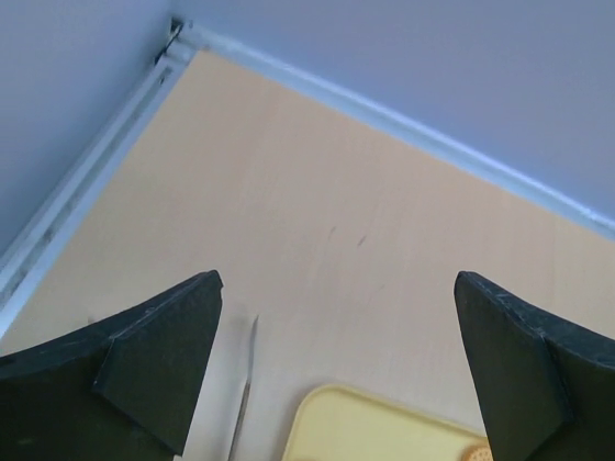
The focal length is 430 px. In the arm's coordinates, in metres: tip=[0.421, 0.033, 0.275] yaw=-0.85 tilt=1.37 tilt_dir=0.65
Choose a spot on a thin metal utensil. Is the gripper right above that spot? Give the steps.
Thin metal utensil: at (253, 335)
Spot straight below the gripper: (247, 382)
Gap right in the image ≈ 0.001 m
Gap up in the image ≈ 0.042 m
Image right, in the arm's axes = (cos(yaw), sin(yaw)) = (cos(-0.85), sin(-0.85)) = (0.660, -0.751)
Image up, in the arm's axes = (-sin(yaw), cos(yaw)) = (0.751, 0.660)
Move = gap right · image right + gap up · image up = 0.001 · (0.660, -0.751) + 0.042 · (0.751, 0.660) = (0.032, 0.027) m
New position = tip + move = (0.421, 0.033) + (0.032, 0.027) = (0.453, 0.060) m
Length of the move = √(0.032² + 0.027²) = 0.042 m
Lined up (within 0.02 m)? 0.042 ≥ 0.02, so no
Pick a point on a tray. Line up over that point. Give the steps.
Tray: at (367, 439)
Spot straight below the gripper: (247, 382)
Gap right in the image ≈ 0.111 m
Gap up in the image ≈ -0.044 m
Image right, in the arm's axes = (cos(yaw), sin(yaw)) = (cos(-0.85), sin(-0.85)) = (0.660, -0.751)
Image up, in the arm's axes = (-sin(yaw), cos(yaw)) = (0.751, 0.660)
Move = gap right · image right + gap up · image up = 0.111 · (0.660, -0.751) + (-0.044) · (0.751, 0.660) = (0.040, -0.112) m
New position = tip + move = (0.421, 0.033) + (0.040, -0.112) = (0.461, -0.079) m
Length of the move = √(0.040² + (-0.112)²) = 0.119 m
Lined up before moving (within 0.02 m)? 0.119 ≥ 0.02, so no
